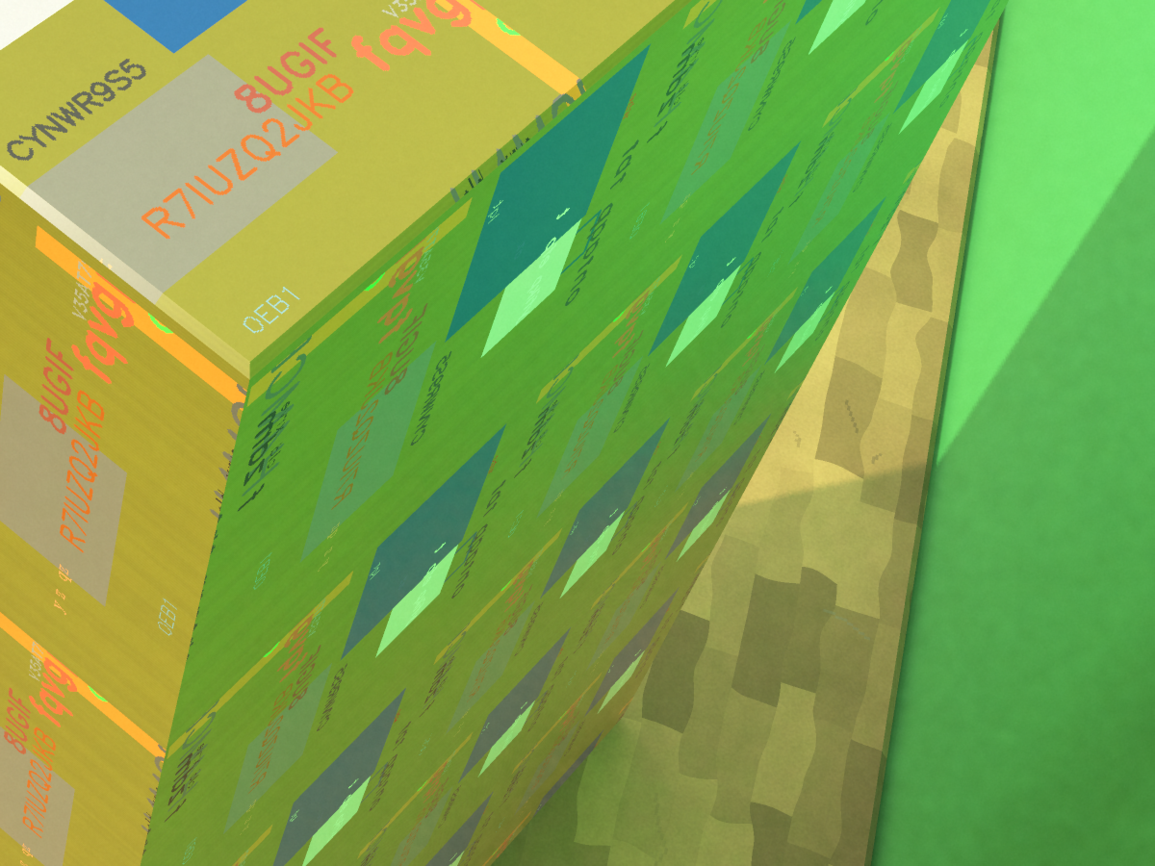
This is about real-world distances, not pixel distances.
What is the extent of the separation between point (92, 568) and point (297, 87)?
50 mm

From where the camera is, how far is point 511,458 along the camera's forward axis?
287 mm

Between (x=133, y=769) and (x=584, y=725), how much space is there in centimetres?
26.5

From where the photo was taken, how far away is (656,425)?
1.158 feet

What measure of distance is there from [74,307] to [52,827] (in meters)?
0.091

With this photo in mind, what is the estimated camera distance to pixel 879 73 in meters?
0.323

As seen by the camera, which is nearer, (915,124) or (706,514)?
(915,124)

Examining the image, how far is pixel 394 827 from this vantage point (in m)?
0.388

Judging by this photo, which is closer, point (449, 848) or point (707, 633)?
point (449, 848)

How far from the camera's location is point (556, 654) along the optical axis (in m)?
0.414

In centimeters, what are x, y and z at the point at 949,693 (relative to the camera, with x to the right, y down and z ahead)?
(8.1, 5.7, 53.8)

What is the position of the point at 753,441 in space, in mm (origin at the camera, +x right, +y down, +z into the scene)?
(32, 1, 446)

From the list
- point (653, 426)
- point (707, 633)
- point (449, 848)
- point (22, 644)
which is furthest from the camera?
point (707, 633)

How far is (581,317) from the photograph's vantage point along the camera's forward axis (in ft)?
0.887

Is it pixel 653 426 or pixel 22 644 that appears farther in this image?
pixel 653 426

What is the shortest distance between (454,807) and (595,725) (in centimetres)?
9.8

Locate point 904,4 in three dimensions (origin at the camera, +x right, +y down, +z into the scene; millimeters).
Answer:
(41, -54, 308)

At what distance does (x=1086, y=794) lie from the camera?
16.70 inches

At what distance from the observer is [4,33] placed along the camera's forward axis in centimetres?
20.3

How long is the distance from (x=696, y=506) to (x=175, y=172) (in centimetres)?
24.8

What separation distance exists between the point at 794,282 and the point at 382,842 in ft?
0.357

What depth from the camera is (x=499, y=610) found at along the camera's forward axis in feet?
1.124

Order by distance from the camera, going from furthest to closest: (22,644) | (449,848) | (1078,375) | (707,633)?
(707,633)
(1078,375)
(449,848)
(22,644)
